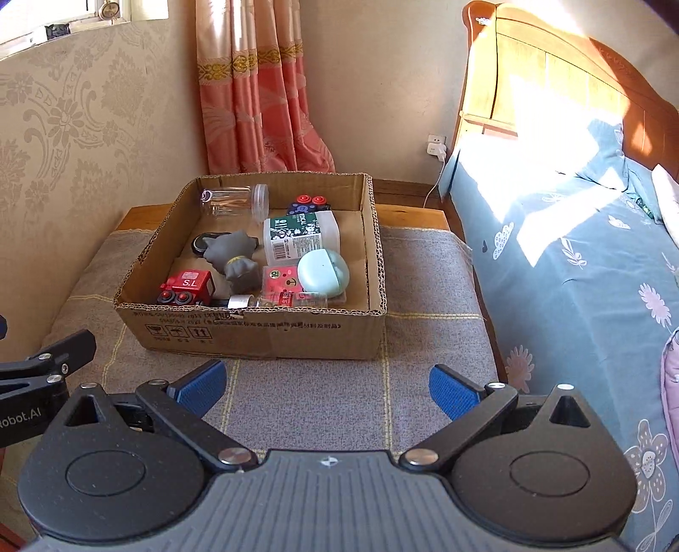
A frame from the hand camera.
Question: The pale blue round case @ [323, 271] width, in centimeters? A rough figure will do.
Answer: It's about 5 centimeters across.

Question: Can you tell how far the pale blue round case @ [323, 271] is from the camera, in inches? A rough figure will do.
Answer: Around 12 inches.

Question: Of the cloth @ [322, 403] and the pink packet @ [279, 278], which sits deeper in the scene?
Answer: The pink packet is the more distant one.

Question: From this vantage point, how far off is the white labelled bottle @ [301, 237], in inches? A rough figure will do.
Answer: 13 inches or so.

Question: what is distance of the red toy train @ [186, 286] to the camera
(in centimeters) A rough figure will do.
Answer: That's 29 centimeters.

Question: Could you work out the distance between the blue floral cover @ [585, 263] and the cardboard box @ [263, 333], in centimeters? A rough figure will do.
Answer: Straight line: 74 centimeters.

